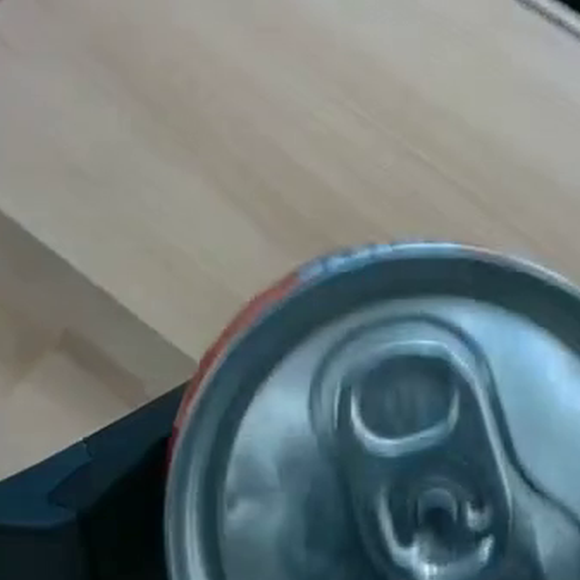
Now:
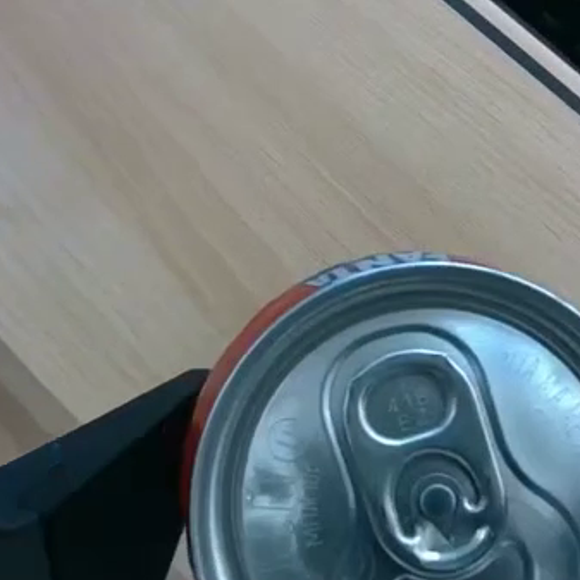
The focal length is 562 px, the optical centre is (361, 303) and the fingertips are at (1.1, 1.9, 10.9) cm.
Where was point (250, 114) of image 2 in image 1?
[295, 76]
